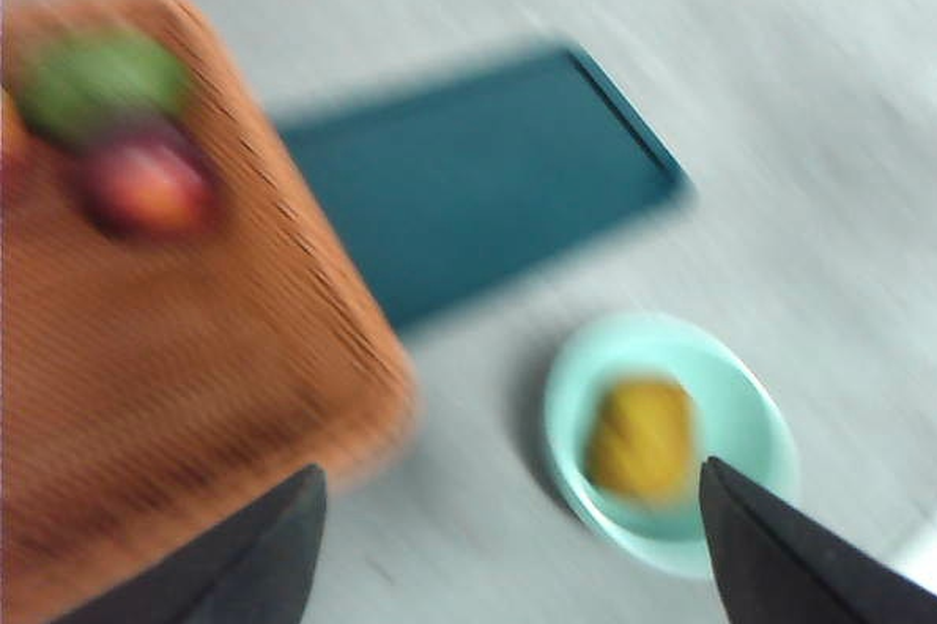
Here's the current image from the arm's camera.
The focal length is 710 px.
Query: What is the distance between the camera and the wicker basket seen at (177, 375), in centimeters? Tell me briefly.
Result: 33.4 cm or so.
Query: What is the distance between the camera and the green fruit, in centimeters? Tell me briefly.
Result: 34.2 cm or so.
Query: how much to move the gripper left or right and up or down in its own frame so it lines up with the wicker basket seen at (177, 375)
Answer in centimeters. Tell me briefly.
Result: Go 15.8 cm to the left and 7.5 cm down.
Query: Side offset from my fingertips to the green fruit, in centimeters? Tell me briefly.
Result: Approximately 20.2 cm to the left.
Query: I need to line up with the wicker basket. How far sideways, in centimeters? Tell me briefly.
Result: Just about 15.8 cm to the left.
